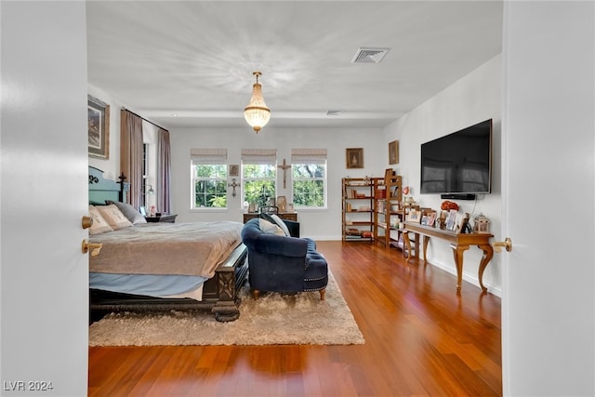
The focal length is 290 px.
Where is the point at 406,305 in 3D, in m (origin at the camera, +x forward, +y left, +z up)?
(2.97, -1.12, -1.09)

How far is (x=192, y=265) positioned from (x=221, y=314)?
52cm

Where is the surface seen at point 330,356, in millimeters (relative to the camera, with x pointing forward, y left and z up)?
(2055, -233, -1114)

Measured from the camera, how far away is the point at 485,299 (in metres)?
3.13

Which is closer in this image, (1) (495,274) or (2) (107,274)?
(2) (107,274)

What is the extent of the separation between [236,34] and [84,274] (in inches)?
99.9

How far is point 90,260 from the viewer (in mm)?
2471

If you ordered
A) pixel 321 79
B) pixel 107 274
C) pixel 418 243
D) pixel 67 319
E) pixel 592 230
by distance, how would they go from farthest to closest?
pixel 418 243 → pixel 321 79 → pixel 107 274 → pixel 67 319 → pixel 592 230

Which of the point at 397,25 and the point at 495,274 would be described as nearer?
the point at 397,25

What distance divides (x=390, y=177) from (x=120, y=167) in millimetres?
5041

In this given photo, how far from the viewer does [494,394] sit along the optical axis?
1.66 meters

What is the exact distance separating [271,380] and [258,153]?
550 cm

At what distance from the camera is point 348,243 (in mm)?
6570

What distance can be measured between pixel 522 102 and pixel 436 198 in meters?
3.75

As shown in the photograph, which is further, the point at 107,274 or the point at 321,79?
the point at 321,79

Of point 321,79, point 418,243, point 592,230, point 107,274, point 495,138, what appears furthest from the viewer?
point 418,243

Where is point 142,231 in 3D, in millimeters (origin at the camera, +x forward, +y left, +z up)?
(3312, 1760, -370)

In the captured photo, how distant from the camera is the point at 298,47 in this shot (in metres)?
3.10

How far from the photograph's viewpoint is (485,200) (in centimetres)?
351

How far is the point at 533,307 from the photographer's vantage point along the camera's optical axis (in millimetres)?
1104

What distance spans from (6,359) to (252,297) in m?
2.45

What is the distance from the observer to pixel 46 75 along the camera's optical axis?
0.95m

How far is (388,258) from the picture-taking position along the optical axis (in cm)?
505
